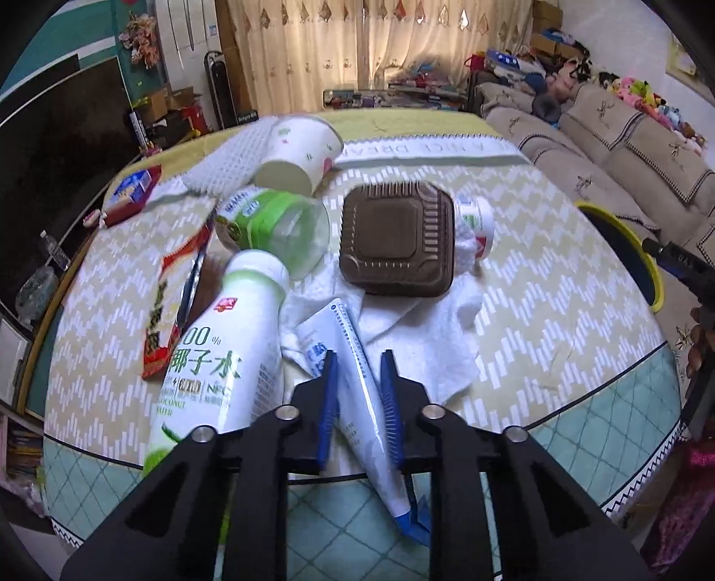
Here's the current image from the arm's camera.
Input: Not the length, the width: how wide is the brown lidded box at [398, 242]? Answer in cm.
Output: around 7 cm
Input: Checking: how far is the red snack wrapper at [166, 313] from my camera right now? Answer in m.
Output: around 0.15 m
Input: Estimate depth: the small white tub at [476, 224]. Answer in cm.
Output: around 16 cm
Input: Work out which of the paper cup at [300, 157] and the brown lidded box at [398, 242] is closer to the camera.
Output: the brown lidded box
